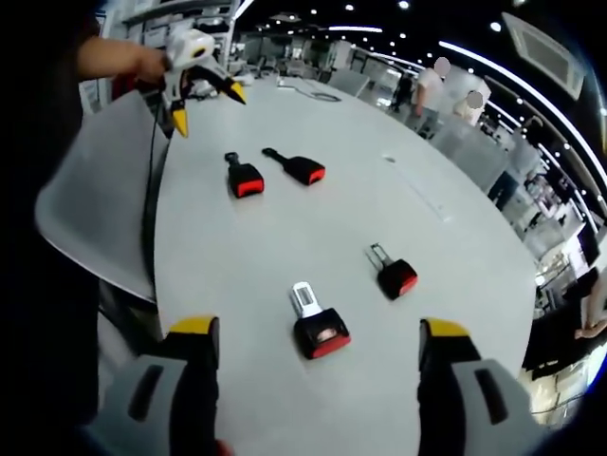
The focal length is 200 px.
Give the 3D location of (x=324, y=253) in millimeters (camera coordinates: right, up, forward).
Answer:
(22, -29, 286)

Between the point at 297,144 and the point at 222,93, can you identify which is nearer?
the point at 297,144

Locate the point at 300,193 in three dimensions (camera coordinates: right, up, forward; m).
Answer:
(-0.017, 0.071, 0.357)

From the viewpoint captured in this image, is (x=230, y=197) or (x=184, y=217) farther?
(x=230, y=197)

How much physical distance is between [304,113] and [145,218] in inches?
26.35

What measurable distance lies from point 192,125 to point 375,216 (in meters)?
0.579

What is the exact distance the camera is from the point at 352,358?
0.198m

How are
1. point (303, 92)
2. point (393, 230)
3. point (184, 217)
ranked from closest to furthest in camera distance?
1. point (184, 217)
2. point (393, 230)
3. point (303, 92)

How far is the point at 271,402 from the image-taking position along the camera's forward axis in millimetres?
149

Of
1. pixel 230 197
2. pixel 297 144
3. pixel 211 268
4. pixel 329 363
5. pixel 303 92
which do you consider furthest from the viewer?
pixel 303 92

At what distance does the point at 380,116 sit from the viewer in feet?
3.273

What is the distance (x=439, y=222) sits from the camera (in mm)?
413

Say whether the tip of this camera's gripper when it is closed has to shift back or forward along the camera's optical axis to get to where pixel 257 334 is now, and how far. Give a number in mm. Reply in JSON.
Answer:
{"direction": "forward", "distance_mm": 69}

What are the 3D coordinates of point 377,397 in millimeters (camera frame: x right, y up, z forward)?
(80, -194, 167)

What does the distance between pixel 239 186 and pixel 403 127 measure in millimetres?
1098

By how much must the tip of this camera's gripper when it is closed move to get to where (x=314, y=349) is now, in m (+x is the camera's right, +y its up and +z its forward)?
(0.001, -0.054, 0.051)

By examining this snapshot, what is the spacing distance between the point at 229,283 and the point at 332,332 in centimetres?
13.2

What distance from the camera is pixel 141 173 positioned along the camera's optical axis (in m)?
0.261

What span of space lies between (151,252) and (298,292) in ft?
0.741

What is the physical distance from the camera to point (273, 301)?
22.4cm

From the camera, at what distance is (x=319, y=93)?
1.040m

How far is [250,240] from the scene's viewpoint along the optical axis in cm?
27.1

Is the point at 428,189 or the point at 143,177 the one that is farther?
the point at 428,189

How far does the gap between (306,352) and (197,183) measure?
0.325 metres

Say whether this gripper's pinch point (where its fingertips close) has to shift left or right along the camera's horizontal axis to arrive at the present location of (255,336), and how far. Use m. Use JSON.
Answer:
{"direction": "left", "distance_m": 0.063}

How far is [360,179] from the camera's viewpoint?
0.438 metres

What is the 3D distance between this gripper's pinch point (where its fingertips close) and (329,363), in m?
0.107
